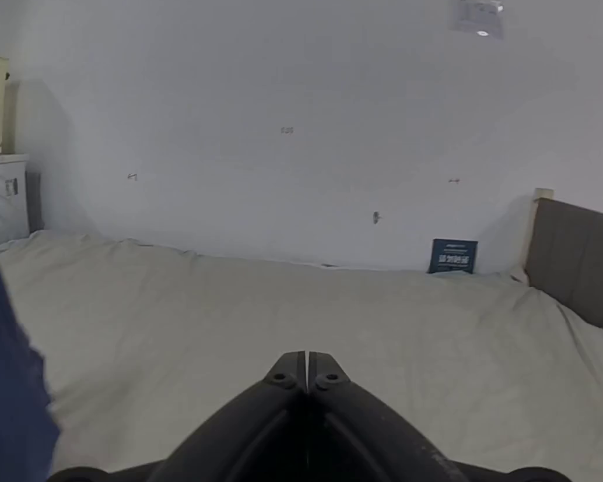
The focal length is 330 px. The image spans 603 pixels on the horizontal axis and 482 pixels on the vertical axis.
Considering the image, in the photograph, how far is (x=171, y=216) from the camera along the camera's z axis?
1249 millimetres

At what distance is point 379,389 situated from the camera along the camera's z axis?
52.2cm

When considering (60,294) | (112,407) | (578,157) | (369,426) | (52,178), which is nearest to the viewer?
(369,426)

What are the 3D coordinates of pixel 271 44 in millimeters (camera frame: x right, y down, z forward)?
(-113, -696, 1036)

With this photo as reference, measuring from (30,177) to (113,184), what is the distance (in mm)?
606

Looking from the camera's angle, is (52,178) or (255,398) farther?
(52,178)

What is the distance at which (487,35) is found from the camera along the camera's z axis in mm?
914

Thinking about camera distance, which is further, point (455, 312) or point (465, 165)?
point (465, 165)

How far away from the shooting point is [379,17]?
3.149ft

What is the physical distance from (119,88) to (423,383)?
1454mm

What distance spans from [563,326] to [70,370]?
105.9cm

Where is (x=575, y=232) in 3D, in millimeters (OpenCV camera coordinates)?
(776, -5, 727)

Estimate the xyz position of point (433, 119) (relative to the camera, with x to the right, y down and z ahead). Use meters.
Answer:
(0.457, -0.416, 1.030)

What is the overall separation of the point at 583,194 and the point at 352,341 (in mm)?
1140

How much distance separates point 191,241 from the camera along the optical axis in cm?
126.0

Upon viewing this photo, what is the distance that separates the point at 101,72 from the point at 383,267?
1429mm

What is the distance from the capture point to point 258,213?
1.196 m

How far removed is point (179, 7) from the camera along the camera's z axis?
103.3cm

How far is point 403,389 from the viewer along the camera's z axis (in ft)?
1.690

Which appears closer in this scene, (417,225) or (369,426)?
(369,426)

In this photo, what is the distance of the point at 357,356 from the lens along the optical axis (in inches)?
24.24

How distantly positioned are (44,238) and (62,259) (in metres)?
0.277

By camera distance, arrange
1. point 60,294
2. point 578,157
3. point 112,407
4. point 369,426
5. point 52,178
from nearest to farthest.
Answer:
point 369,426 → point 112,407 → point 60,294 → point 578,157 → point 52,178
